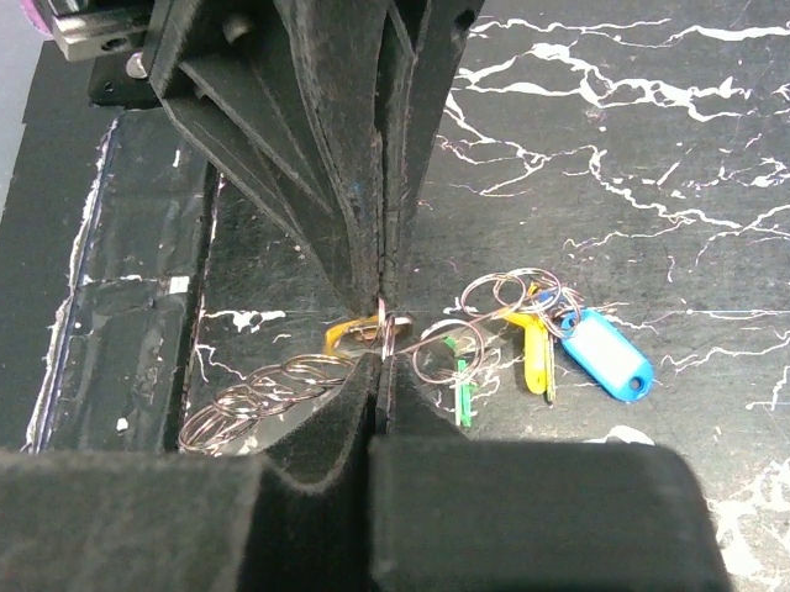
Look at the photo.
Give me a length estimate for the blue-tagged key. Use inches. No need to be exact. 2 inches.
